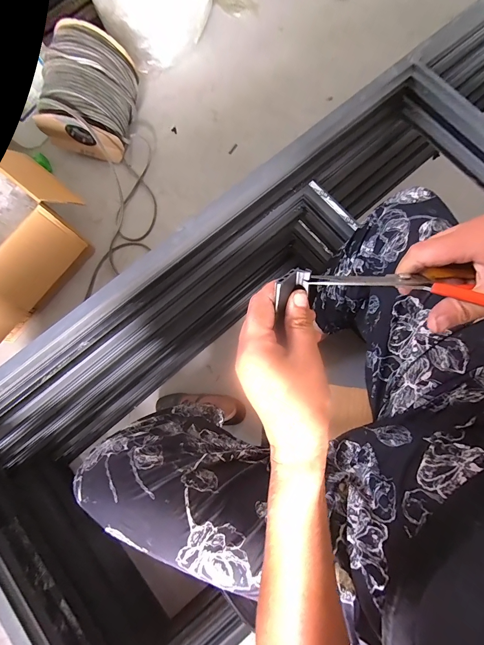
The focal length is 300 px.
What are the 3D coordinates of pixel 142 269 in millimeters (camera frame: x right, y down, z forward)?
(-186, -99, 565)

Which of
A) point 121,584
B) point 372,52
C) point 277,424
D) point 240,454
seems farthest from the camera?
point 372,52

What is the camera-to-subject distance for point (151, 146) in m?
1.056

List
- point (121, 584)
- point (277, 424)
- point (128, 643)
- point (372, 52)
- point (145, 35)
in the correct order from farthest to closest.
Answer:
point (372, 52) > point (145, 35) > point (121, 584) > point (128, 643) > point (277, 424)

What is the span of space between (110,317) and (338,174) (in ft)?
2.147

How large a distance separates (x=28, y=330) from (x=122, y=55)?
89.7cm

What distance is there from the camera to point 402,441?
413mm

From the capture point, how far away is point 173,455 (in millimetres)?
415

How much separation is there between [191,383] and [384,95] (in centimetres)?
88.5

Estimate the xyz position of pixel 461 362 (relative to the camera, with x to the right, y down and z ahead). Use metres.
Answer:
(0.286, 0.052, 0.393)

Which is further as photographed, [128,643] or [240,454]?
[128,643]

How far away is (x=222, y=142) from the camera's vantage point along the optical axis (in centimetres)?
109.2

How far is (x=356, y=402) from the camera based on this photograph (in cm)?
55.1

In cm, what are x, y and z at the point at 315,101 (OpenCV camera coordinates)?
(25.7, -77.5, 105.7)

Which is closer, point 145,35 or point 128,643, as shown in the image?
point 128,643

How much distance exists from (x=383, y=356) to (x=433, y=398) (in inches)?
3.86

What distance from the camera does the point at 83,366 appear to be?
636 millimetres

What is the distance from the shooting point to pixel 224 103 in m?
1.120

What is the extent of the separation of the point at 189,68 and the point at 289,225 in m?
0.854

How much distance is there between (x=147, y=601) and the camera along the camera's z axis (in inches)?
31.13

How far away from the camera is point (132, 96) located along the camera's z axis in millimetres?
975

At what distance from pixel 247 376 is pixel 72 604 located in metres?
0.620

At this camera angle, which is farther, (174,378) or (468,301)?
(174,378)
